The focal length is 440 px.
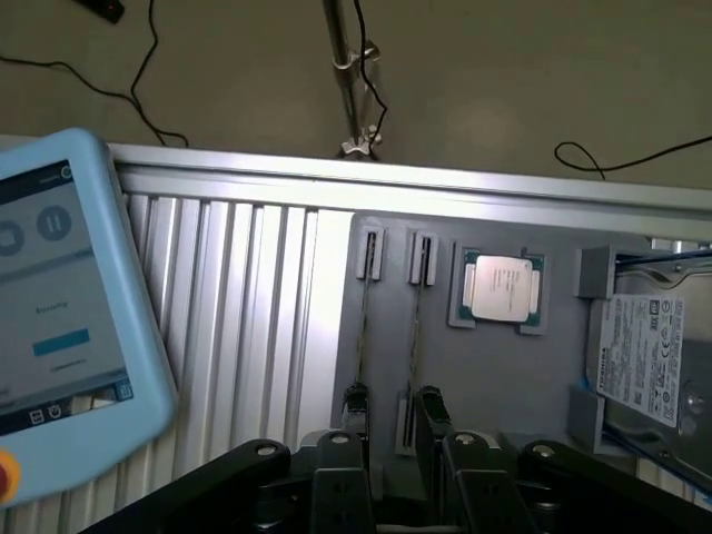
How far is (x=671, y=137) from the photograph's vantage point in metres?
1.11

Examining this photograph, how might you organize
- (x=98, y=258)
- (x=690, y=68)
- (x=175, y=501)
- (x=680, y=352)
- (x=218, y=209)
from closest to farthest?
(x=175, y=501)
(x=680, y=352)
(x=98, y=258)
(x=218, y=209)
(x=690, y=68)

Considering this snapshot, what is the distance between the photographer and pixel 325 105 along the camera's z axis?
1160 mm

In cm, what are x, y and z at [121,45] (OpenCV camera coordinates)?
(-64.2, -62.4, 119.0)

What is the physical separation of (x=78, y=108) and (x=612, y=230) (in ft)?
4.44

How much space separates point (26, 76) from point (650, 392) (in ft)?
5.12

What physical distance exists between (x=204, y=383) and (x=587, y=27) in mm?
1322

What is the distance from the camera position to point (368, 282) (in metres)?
0.31

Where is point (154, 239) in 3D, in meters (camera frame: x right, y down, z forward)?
(-0.148, -0.024, 0.320)

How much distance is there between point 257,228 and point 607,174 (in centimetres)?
109.4

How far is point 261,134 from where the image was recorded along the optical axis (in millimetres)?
1160

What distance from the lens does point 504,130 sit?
113.4 cm

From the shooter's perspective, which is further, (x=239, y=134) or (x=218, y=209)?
(x=239, y=134)

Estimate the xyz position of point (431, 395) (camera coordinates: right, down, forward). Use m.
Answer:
(0.027, 0.044, 0.154)

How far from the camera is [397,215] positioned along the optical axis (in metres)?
0.31

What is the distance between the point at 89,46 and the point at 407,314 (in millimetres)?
1345

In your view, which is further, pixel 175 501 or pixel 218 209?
pixel 218 209

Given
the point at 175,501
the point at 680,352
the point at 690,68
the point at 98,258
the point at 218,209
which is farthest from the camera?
the point at 690,68

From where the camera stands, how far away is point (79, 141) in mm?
279

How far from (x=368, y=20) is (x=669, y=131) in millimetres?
836

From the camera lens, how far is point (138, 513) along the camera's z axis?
0.247ft

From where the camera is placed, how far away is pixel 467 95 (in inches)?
45.10

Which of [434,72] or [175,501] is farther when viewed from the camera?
[434,72]
